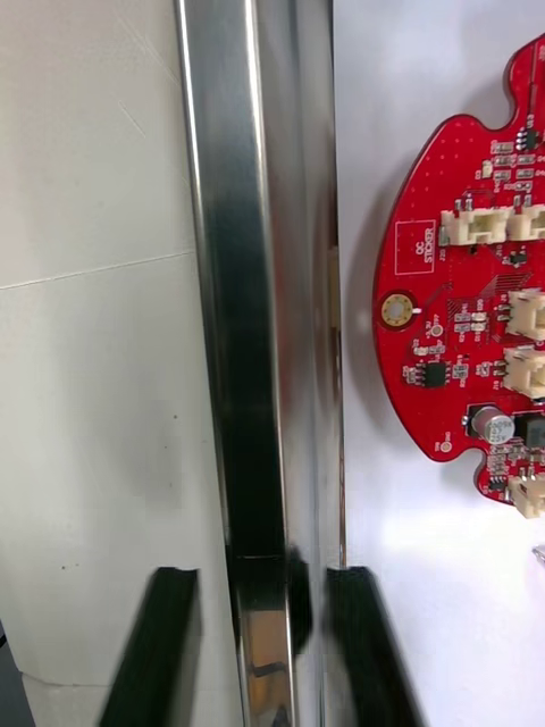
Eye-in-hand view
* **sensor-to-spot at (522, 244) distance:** 0.080 m
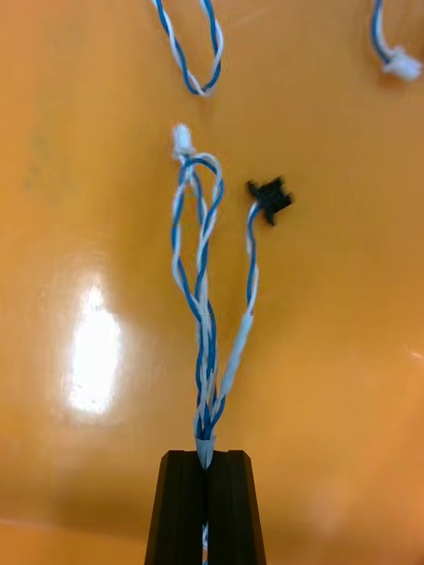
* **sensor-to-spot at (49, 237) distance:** 0.116 m
